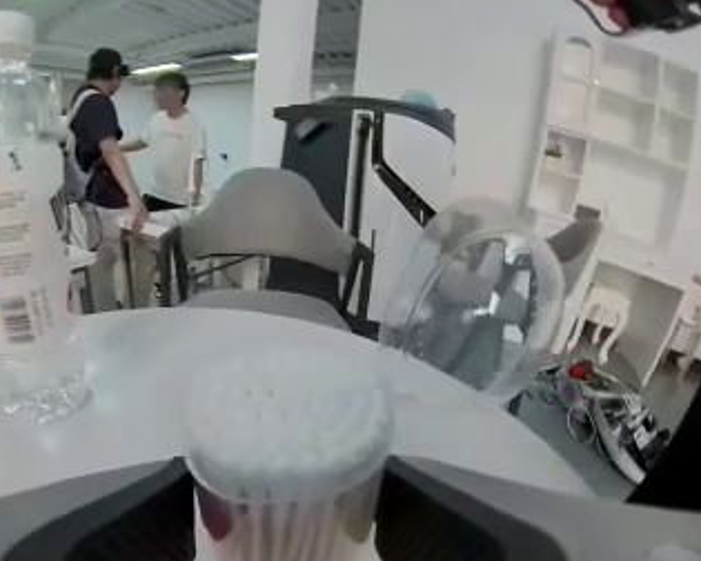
* **more distant of the spot at (561, 208) / the cotton swab container @ (288, 502):** spot at (561, 208)
* **more distant of the spot at (123, 199) / the spot at (199, 72):** spot at (199, 72)
* **measured distance the spot at (199, 72) to the cotton swab container @ (288, 502) (feet):** 20.6
* **estimated depth of the spot at (403, 228) (feet):** 4.1
* **sensor-to-spot at (573, 205) distance (feet):** 6.6
